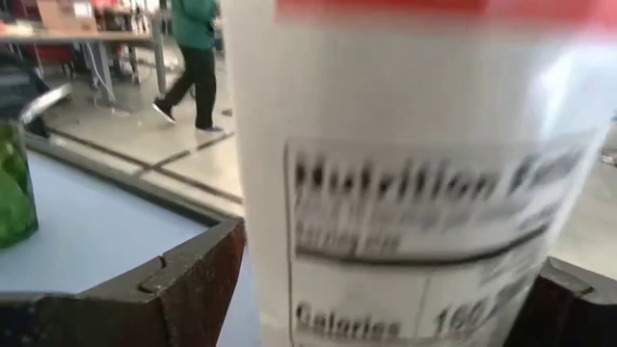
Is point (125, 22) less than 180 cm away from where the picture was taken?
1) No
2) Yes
1

